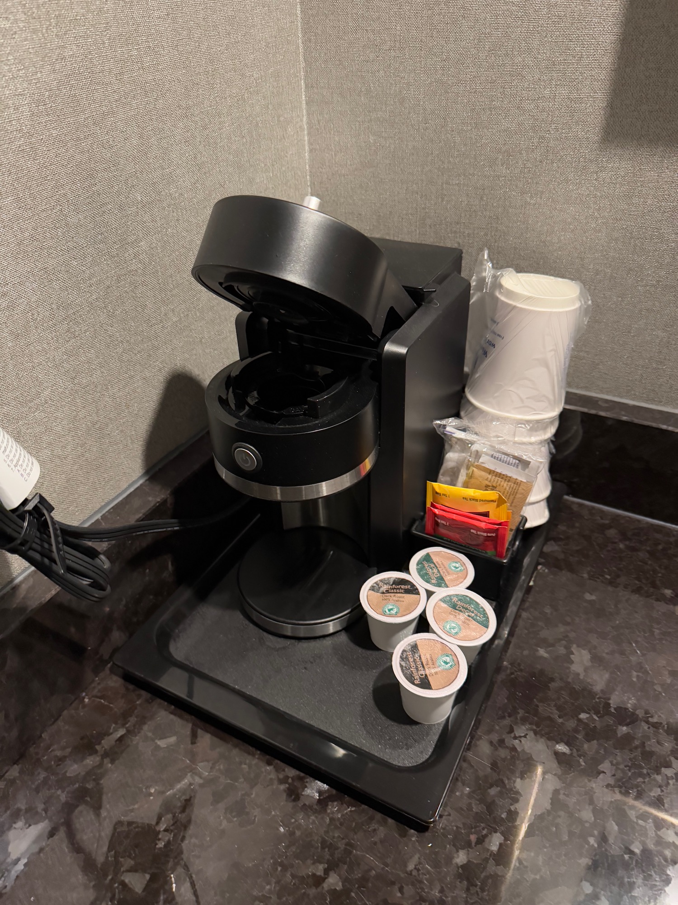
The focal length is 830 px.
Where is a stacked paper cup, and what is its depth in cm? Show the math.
Position in the image: (525, 368)
Opposite edges: (527, 526), (532, 274)
Span in the image = √((532 − 527)² + (526 − 274)²) = 252 px
Actual span ≈ 21.7 cm
Depth = focal length × actual span ÷ span in the image = 830 × 21.7 ÷ 252 = 71.5 cm
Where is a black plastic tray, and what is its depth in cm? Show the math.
Position in the image: (302, 734)
Opposite edges: (114, 661), (475, 716)
Span in the image = √((475 − 114)² + (716 − 661)²) = 365 px
Actual span ≈ 27.9 cm
Depth = focal length × actual span ÷ span in the image = 830 × 27.9 ÷ 365 = 63.4 cm
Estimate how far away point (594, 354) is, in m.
0.797
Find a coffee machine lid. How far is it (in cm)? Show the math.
Position in the image: (298, 267)
Opposite edges: (204, 234), (414, 308)
Span in the image = √((414 − 204)² + (308 − 234)²) = 223 px
Actual span ≈ 14.2 cm
Depth = focal length × actual span ÷ span in the image = 830 × 14.2 ÷ 223 = 52.9 cm
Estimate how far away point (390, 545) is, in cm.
70.5
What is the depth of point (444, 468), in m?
0.719
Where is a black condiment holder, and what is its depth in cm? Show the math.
Position in the image: (479, 558)
Opposite edges: (409, 535), (510, 569)
Span in the image = √((510 − 409)² + (569 − 535)²) = 107 px
Actual span ≈ 8.7 cm
Depth = focal length × actual span ÷ span in the image = 830 × 8.7 ÷ 107 = 67.5 cm
